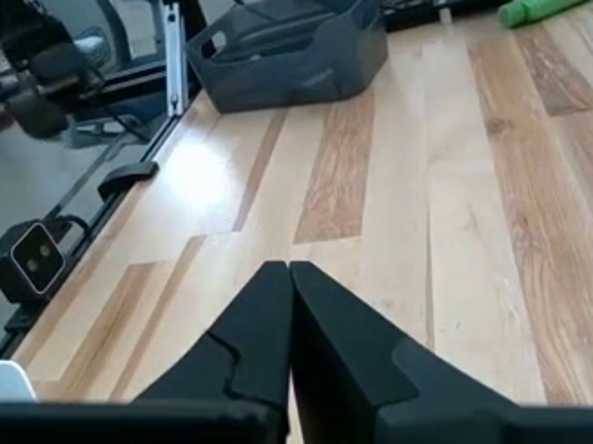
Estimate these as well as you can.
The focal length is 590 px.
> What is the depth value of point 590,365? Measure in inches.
About 10.7 in.
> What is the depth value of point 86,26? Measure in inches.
About 80.5 in.
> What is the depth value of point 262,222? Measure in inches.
About 17.4 in.
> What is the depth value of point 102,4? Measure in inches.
About 83.1 in.
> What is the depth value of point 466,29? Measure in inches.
About 25.7 in.
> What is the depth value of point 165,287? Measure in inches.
About 15.9 in.
